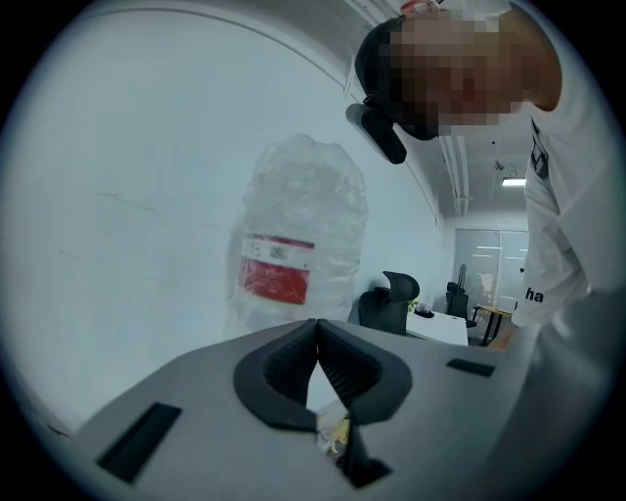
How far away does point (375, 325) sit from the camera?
683 mm

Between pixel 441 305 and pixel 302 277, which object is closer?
pixel 302 277

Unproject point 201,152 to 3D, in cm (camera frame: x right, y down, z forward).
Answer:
(-30.2, -25.5, 29.2)

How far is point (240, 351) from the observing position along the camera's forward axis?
0.062m

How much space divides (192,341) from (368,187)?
0.966 metres

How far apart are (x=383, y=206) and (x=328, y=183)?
2.515 feet

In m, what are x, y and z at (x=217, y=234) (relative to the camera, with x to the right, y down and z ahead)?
(-0.251, -0.036, 0.340)

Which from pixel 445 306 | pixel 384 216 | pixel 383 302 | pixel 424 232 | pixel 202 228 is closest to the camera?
pixel 202 228

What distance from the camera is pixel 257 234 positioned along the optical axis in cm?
23.3

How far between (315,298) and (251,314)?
10.9 cm

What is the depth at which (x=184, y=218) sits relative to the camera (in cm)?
28.7

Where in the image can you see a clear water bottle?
[303,235]

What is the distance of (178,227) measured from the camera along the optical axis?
28.0 cm

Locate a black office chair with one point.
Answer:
(386, 298)

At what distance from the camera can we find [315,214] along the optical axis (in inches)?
8.88

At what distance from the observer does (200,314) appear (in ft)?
1.012

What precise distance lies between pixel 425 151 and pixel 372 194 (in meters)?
2.071

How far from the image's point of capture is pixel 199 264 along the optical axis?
31.3cm

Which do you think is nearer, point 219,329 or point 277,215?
point 277,215
